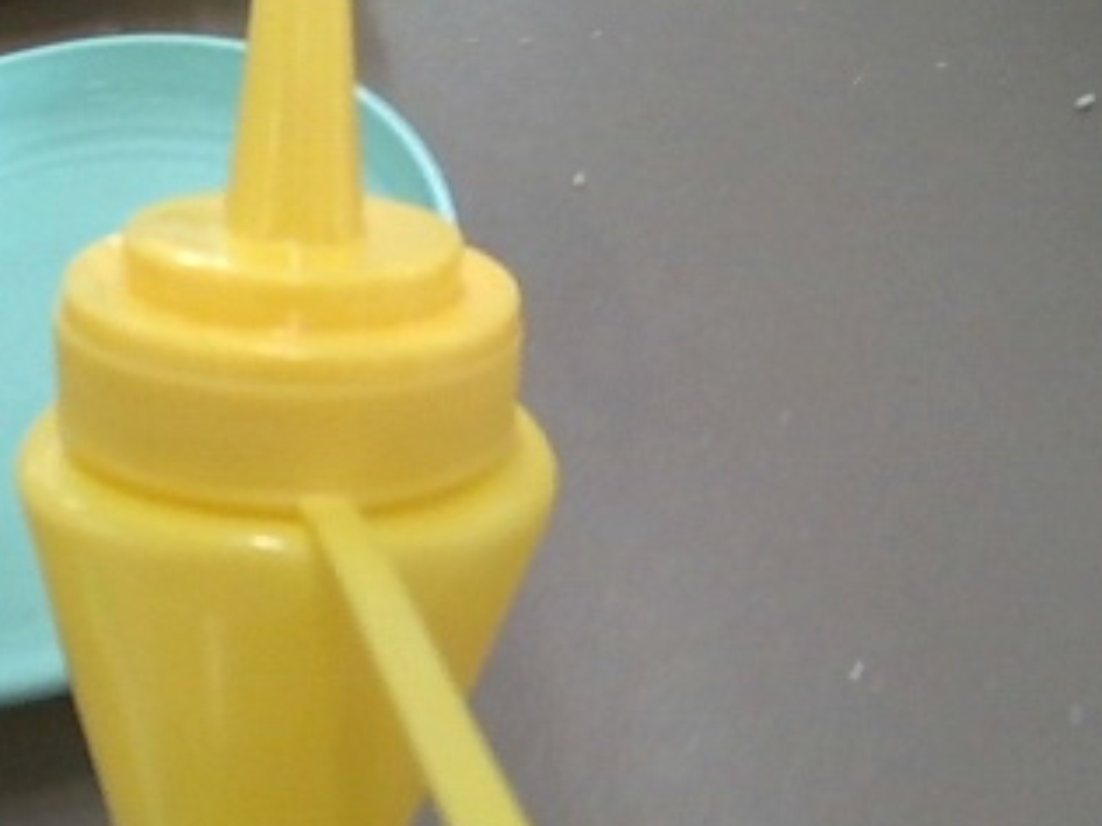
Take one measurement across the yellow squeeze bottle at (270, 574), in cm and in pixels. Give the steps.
Physical size ≈ 3.9 cm
Opposite edges: (57, 625), (547, 509)
Apparent size = sqrt((547 - 57)^2 + (625 - 509)^2) = 504 px
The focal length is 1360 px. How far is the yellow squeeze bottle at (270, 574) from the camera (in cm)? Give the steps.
Depth = focal length * physical size / apparent size = 1360 * 3.9 / 504 = 10.5 cm
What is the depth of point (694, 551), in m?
0.268
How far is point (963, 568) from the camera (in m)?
0.257
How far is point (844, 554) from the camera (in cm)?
26.2
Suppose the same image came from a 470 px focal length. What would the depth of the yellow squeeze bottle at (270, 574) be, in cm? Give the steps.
Depth = focal length * physical size / apparent size = 470 * 3.9 / 504 = 3.6 cm
